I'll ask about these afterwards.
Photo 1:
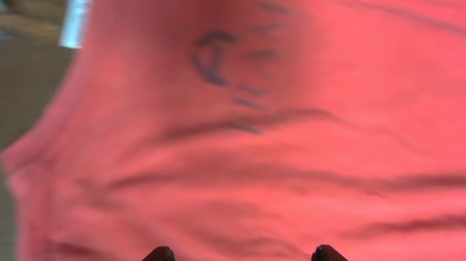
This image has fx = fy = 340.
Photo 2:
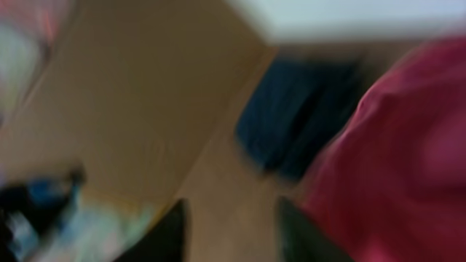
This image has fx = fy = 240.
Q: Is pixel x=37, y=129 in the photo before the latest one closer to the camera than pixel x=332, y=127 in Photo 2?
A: yes
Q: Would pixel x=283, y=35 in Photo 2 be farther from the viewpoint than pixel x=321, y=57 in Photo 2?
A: yes
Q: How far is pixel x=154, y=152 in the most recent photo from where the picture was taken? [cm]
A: approximately 81.1 centimeters
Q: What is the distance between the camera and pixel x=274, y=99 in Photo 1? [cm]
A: approximately 23.4 centimeters
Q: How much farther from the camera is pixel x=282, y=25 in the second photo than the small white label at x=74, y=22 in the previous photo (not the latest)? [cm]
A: 58.5 centimeters
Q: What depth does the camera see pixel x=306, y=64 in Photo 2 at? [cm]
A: approximately 47.8 centimeters
